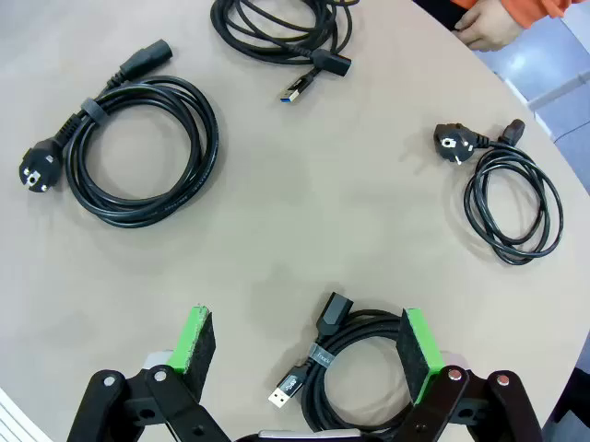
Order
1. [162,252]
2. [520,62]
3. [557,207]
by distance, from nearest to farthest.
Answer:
1. [162,252]
2. [557,207]
3. [520,62]

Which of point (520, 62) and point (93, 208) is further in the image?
point (520, 62)

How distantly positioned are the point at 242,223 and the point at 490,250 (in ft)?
0.776

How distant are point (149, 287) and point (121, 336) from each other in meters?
0.047

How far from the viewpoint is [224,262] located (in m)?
0.247

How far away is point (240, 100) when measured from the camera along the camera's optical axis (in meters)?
0.264

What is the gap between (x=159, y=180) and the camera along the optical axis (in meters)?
0.245

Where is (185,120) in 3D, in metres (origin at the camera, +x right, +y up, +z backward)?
(-0.087, 0.084, -0.244)

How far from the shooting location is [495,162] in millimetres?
287

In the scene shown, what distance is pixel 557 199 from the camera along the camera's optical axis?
292mm

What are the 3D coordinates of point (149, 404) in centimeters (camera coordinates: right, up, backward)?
(-4.5, -5.5, -8.6)

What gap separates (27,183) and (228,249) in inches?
6.79

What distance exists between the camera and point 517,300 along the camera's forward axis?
29.1cm

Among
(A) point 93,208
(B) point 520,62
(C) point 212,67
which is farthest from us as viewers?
(B) point 520,62

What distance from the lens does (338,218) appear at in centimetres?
26.6

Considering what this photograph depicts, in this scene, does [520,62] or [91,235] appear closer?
[91,235]

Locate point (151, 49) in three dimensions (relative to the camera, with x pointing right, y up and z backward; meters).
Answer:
(-0.124, 0.153, -0.239)

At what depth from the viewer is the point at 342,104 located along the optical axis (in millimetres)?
280

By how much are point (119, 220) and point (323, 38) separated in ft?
0.787

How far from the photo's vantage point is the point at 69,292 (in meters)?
0.222

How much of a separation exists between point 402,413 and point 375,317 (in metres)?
0.097

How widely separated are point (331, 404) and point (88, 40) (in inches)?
15.91

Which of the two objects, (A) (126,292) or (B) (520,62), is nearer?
(A) (126,292)
